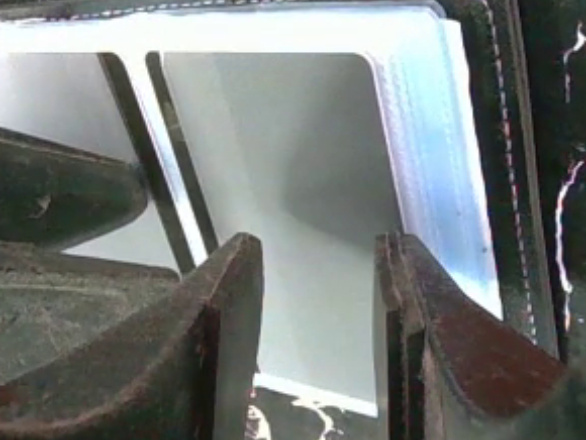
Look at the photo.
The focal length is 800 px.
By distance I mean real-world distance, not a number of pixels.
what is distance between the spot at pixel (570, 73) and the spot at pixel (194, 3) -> Around 7 cm.
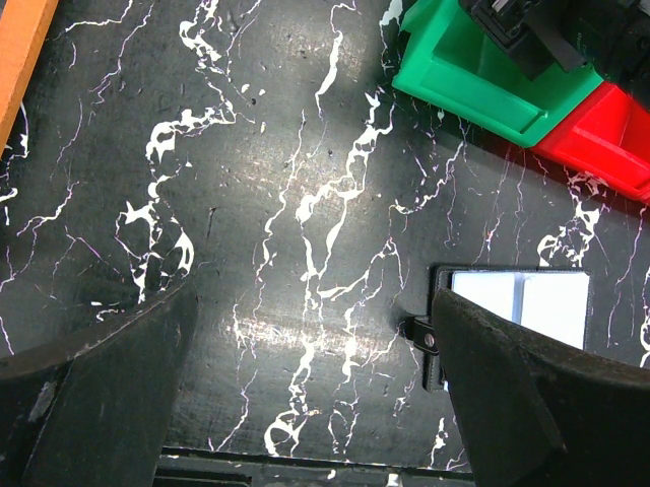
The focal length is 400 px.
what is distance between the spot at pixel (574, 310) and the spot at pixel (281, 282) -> Around 25 cm.
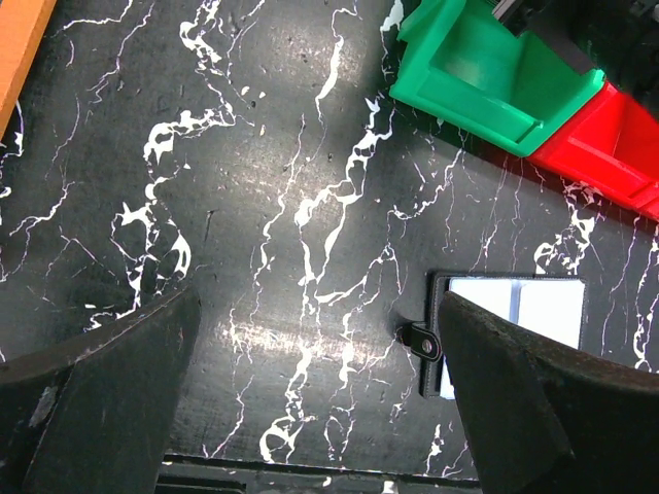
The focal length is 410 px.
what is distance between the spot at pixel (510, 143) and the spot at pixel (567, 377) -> Around 26 cm.
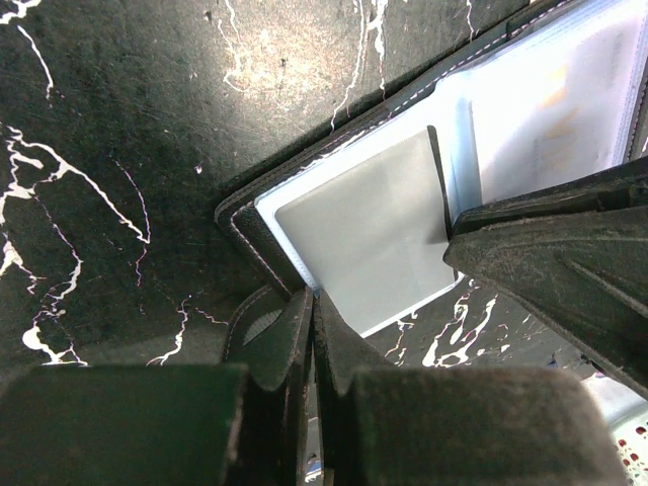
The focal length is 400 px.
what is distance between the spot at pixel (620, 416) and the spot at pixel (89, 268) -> Around 83 cm.
